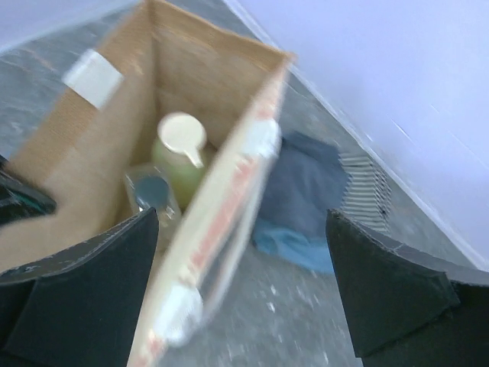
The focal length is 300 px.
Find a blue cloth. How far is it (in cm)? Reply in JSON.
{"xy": [308, 180], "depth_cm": 48.6}
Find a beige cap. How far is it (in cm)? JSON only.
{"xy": [182, 134], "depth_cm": 32.1}
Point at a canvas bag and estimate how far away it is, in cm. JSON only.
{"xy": [177, 63], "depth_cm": 33.1}
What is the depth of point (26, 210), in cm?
23.2
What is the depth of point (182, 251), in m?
0.263
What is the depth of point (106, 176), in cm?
30.6
